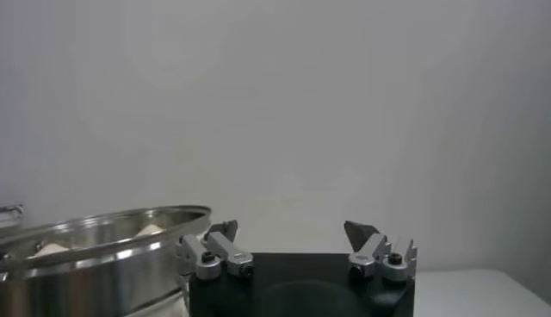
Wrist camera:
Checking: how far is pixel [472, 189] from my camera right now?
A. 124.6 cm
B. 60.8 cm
B

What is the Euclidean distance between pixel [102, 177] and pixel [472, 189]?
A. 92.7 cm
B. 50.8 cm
A

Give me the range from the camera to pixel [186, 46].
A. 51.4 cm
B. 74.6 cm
B

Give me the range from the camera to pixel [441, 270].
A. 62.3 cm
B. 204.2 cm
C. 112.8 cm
A

